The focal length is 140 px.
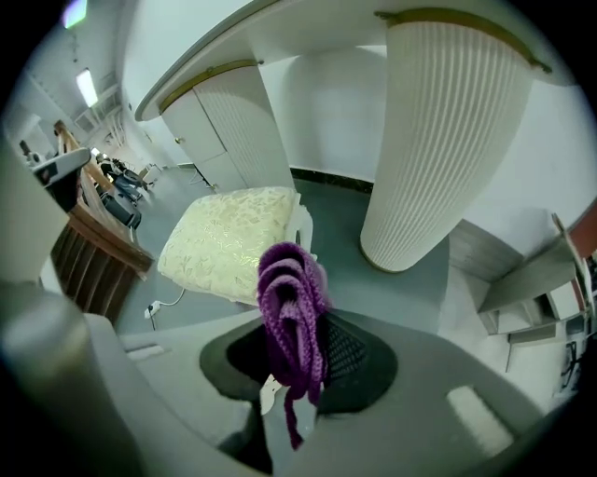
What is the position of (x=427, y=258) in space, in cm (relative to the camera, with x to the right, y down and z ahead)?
(60.8, 10.0, 51.7)

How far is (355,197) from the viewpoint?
2.623 ft

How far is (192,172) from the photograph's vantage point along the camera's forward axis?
1.717 meters

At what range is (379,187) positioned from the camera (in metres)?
0.367

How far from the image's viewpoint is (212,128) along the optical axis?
324 millimetres

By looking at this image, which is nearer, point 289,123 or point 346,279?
point 346,279

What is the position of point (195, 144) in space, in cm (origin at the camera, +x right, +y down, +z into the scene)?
(-33.9, -30.7, 35.5)

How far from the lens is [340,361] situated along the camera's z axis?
0.068 metres

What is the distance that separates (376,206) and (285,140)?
0.710 metres

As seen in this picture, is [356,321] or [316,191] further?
[316,191]

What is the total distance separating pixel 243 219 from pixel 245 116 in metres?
0.367

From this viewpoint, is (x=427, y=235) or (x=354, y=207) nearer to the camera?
(x=427, y=235)

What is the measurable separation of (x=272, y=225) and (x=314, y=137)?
0.700 metres

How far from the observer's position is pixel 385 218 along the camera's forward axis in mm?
368

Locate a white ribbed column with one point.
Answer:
(438, 140)

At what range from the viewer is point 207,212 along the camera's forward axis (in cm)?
30.9

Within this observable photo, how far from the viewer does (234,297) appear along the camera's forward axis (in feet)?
0.676

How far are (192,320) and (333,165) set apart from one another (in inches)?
46.50
